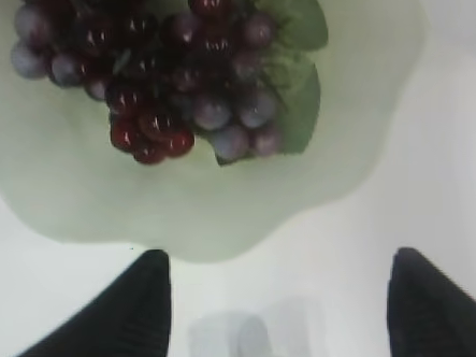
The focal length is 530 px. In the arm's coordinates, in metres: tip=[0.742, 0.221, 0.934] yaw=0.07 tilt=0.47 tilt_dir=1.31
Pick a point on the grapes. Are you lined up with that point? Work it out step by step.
Grapes: pixel (143, 44)
Spot straight below the gripper: (233, 234)
Error right in the image ≈ -0.041 m
Error up in the image ≈ 0.084 m
Image right, in the arm's axes = (cos(yaw), sin(yaw)) = (cos(0.07), sin(0.07)) = (0.998, 0.070)
Image up, in the arm's axes = (-sin(yaw), cos(yaw)) = (-0.070, 0.998)
Move = error right × image right + error up × image up = -0.041 × (0.998, 0.070) + 0.084 × (-0.070, 0.998) = (-0.047, 0.081) m
Target = tip + move = (0.742, 0.221) + (-0.047, 0.081) = (0.695, 0.302) m
Length of the move = √((-0.047)² + 0.081²) = 0.094 m
Lined up (within 0.02 m)? 0.094 ≥ 0.02, so no
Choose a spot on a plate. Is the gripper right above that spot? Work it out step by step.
Plate: pixel (378, 44)
Spot straight below the gripper: (233, 234)
Error right in the image ≈ 0.073 m
Error up in the image ≈ 0.094 m
Image right, in the arm's axes = (cos(yaw), sin(yaw)) = (cos(0.07), sin(0.07)) = (0.998, 0.070)
Image up, in the arm's axes = (-sin(yaw), cos(yaw)) = (-0.070, 0.998)
Move = error right × image right + error up × image up = 0.073 × (0.998, 0.070) + 0.094 × (-0.070, 0.998) = (0.066, 0.099) m
Target = tip + move = (0.742, 0.221) + (0.066, 0.099) = (0.808, 0.320) m
Length of the move = √(0.066² + 0.099²) = 0.119 m
Lined up (within 0.02 m)? 0.119 ≥ 0.02, so no
